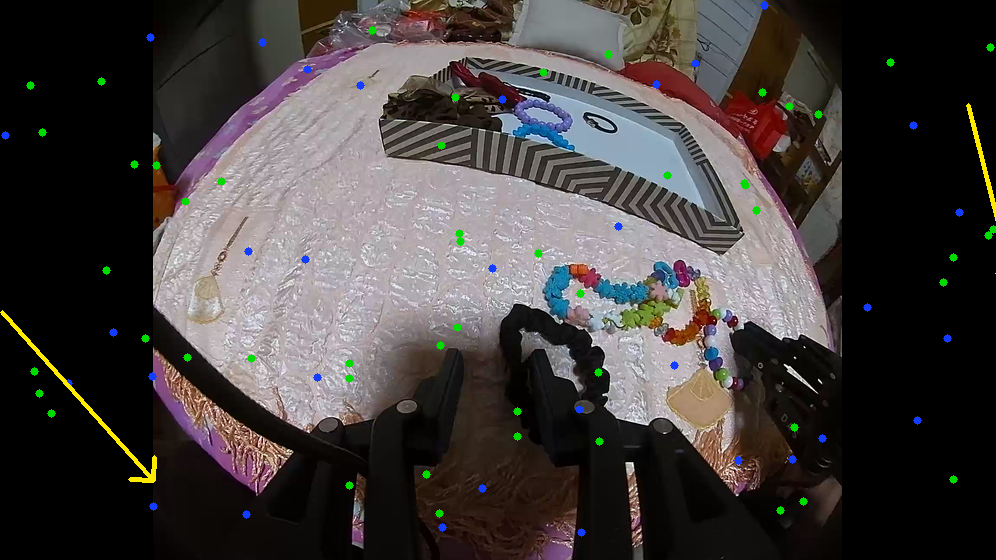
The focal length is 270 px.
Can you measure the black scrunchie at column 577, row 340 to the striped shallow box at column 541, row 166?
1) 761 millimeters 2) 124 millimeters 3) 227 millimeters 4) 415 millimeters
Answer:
2
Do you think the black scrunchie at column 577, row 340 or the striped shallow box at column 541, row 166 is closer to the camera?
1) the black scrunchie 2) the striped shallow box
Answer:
1
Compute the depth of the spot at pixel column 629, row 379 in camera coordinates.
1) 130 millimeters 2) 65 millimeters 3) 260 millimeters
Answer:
1
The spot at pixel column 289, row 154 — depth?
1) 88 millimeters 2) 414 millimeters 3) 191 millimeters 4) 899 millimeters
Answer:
3
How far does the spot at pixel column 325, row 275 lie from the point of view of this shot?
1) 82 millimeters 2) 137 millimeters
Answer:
2
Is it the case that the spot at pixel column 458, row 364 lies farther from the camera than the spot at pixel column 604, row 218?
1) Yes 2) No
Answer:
2
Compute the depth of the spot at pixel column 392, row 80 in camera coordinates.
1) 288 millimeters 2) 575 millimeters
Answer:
1
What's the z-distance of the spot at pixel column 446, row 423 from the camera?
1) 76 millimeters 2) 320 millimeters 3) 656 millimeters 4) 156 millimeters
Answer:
1
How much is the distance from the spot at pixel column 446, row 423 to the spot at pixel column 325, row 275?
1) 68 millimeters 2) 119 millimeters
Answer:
2
